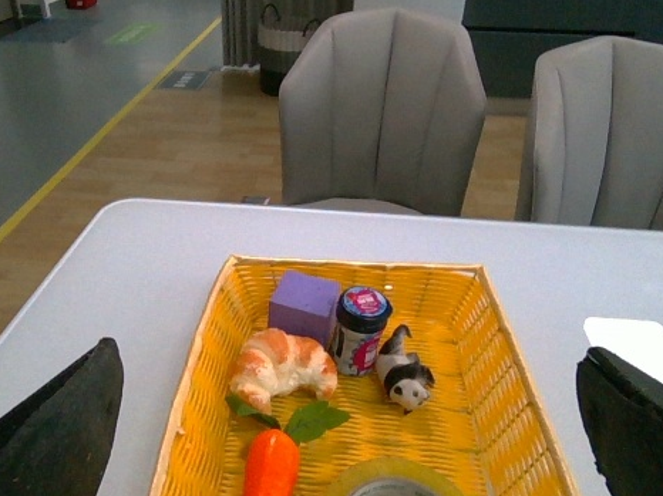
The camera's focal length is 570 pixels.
Judge whether the surface at (259, 334) lies more than 20cm away from the camera.
=> Yes.
For this image, determine the depth of the surface at (441, 240). Round it.
=> Approx. 80cm.
Who's closer to the camera, the surface at (347, 138) or the surface at (515, 485)?
=> The surface at (515, 485).
How far would I have to move to get from the surface at (347, 138) to the surface at (515, 485) in a straight line? Round it.
=> Approx. 95cm.
